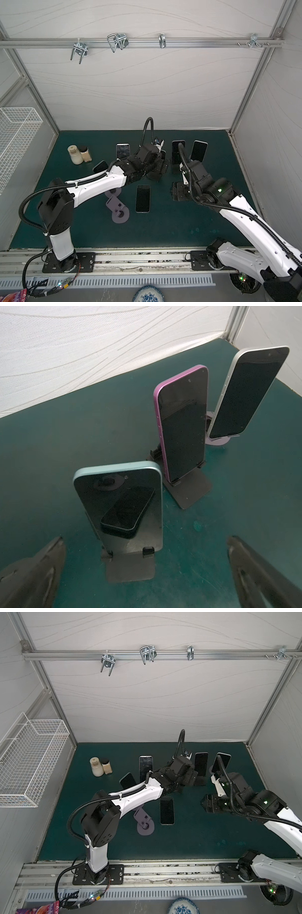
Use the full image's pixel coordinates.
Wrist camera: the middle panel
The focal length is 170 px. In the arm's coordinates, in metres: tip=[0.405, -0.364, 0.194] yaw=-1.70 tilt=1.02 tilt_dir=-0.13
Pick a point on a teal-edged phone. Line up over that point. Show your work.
Teal-edged phone: at (118, 505)
Spot straight below the gripper: (144, 556)
Gap right in the image ≈ -0.023 m
Gap up in the image ≈ 0.036 m
Image right, in the arm's axes = (cos(yaw), sin(yaw)) = (cos(-1.70), sin(-1.70)) = (-0.129, -0.992)
Image up, in the arm's axes = (-sin(yaw), cos(yaw)) = (0.992, -0.129)
Move = gap right × image right + gap up × image up = -0.023 × (-0.129, -0.992) + 0.036 × (0.992, -0.129) = (0.039, 0.018) m
Goal = tip + move = (0.405, -0.364) + (0.039, 0.018) = (0.444, -0.346) m
Length of the move = √(0.039² + 0.018²) = 0.043 m
Lined up to begin with (within 0.02 m)? 0.043 ≥ 0.02, so no
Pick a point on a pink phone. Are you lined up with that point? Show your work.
Pink phone: at (181, 423)
Spot straight below the gripper: (144, 556)
Gap right in the image ≈ 0.047 m
Gap up in the image ≈ 0.128 m
Image right, in the arm's axes = (cos(yaw), sin(yaw)) = (cos(-1.70), sin(-1.70)) = (-0.129, -0.992)
Image up, in the arm's axes = (-sin(yaw), cos(yaw)) = (0.992, -0.129)
Move = gap right × image right + gap up × image up = 0.047 × (-0.129, -0.992) + 0.128 × (0.992, -0.129) = (0.121, -0.063) m
Goal = tip + move = (0.405, -0.364) + (0.121, -0.063) = (0.526, -0.427) m
Length of the move = √(0.121² + (-0.063)²) = 0.136 m
Lined up (within 0.02 m)? 0.136 ≥ 0.02, so no
